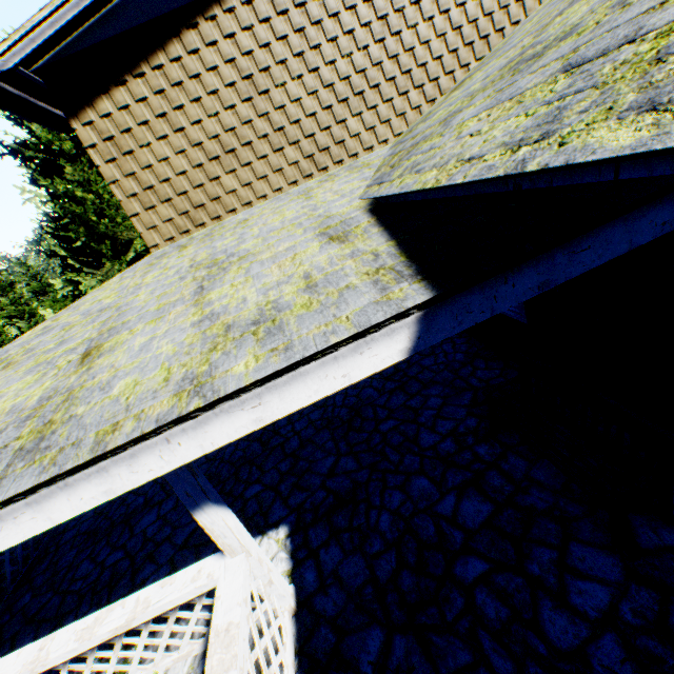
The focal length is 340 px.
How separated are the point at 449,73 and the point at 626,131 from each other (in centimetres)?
667

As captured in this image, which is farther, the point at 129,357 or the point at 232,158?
the point at 232,158

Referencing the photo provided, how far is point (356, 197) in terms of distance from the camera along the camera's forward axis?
434cm

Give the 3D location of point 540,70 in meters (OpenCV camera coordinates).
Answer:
(1.57, -2.06, 2.60)

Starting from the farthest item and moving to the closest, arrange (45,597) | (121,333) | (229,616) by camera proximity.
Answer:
(45,597), (121,333), (229,616)

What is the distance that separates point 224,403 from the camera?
2.10 meters

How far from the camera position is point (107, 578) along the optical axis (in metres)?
5.20

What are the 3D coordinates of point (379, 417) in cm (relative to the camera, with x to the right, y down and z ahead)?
(75, 142, 595)

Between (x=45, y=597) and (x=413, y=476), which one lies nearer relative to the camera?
(x=413, y=476)

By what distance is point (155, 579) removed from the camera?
15.8 ft

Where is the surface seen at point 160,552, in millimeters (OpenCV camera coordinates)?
(-2742, 3348, 5238)

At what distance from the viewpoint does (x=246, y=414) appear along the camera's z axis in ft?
7.08

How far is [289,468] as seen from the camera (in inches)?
226

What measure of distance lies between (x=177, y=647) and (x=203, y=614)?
79 centimetres

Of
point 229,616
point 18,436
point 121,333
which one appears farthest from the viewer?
point 121,333

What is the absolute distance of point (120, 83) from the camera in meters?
5.40

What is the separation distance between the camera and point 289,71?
5.77m

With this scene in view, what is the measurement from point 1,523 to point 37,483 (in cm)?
49

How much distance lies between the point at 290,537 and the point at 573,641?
3136 mm

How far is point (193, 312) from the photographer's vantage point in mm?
3197

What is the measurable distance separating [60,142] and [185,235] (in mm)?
14334

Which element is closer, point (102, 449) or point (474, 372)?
point (102, 449)

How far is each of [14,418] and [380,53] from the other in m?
7.33
